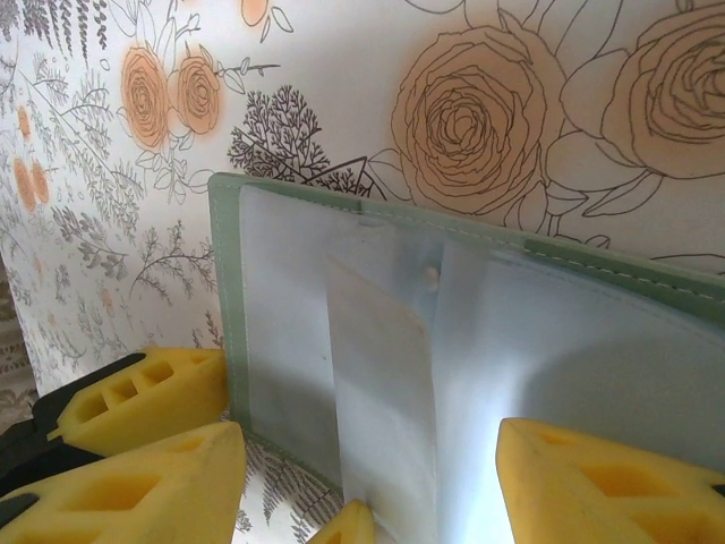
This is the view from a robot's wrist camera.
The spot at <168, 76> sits 16.6 cm from the camera.
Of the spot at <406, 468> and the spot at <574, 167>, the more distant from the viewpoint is the spot at <406, 468>.
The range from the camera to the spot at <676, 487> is 6.3 cm.
